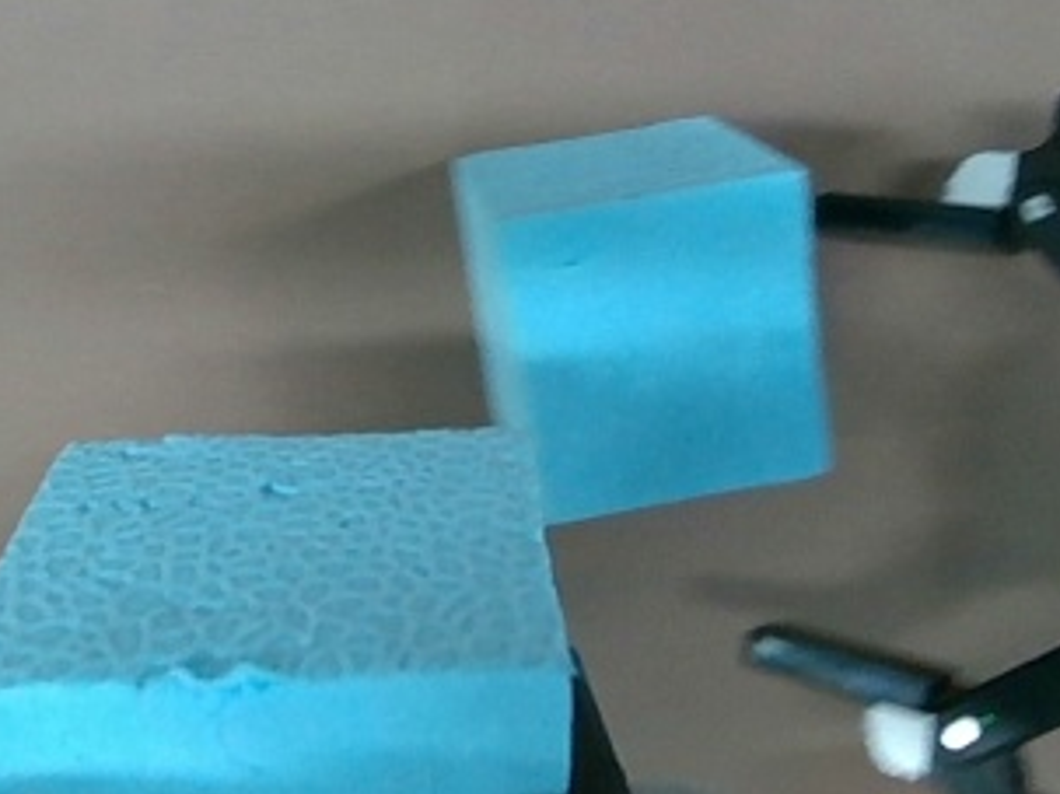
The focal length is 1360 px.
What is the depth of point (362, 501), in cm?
14.4
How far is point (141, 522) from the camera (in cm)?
14.0
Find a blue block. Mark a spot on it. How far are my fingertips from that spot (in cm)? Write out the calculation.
Where the fingertips would meet: at (286, 712), depth: about 16.4 cm
Blue block: at (645, 292), depth: about 24.5 cm
Forward = object depth - fingertip depth = 24.5 - 16.4 = 8.1 cm
Right of the fingertips: about 6.0 cm
Down from the fingertips: about -4.6 cm
Total distance = sqrt(forward^2 + right^2 + down^2) = sqrt(8.1^2 + 6.0^2 + (-4.6)^2) = 11.1 cm
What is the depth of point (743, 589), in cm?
33.0
